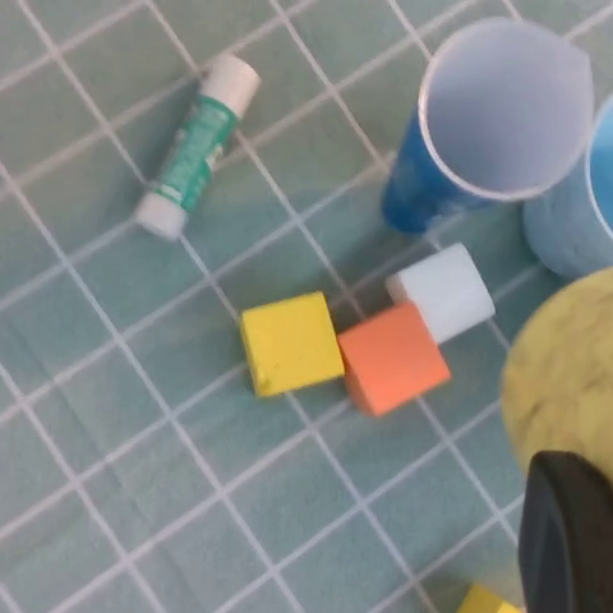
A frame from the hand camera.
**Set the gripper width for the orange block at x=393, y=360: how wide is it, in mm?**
41

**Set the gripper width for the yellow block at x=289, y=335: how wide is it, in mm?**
37

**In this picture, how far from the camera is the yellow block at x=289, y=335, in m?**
0.315

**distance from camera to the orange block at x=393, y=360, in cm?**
31.7

